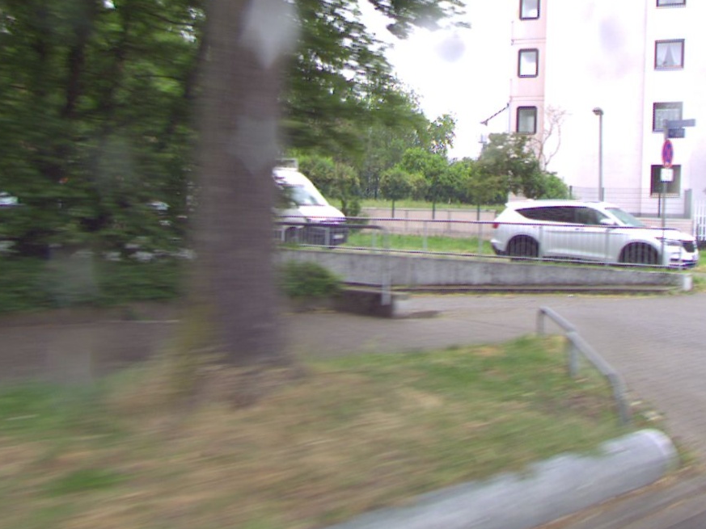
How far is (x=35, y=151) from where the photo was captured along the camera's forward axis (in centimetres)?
905

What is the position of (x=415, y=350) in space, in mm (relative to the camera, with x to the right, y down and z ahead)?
(607, 796, 7866)

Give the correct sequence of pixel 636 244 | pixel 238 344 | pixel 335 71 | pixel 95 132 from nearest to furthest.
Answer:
pixel 238 344, pixel 95 132, pixel 335 71, pixel 636 244

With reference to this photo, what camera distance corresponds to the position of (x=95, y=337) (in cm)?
817

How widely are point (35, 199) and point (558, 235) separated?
13373 millimetres

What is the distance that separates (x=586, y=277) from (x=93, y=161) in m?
11.2

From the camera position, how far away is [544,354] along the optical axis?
781 cm

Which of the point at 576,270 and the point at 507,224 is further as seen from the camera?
the point at 507,224

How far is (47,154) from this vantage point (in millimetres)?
10130

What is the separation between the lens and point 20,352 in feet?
23.6

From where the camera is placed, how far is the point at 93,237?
366 inches

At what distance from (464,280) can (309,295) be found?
8.47 m

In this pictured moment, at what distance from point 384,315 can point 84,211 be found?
4.17 m

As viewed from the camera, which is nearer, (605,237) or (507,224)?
(605,237)

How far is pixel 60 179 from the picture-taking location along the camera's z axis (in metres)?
10.6

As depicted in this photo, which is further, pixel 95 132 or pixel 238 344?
pixel 95 132

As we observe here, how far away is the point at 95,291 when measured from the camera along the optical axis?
30.1 feet

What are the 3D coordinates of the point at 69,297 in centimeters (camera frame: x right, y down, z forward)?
(-317, 35, 896)

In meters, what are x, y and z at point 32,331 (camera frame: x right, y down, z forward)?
(-3.30, 0.66, 8.26)

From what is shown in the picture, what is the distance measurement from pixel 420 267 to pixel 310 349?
11.7 m

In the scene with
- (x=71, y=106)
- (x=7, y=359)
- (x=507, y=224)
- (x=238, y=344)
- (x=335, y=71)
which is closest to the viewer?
(x=7, y=359)

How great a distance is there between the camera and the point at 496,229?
20.3 m

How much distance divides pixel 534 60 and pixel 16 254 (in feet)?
108
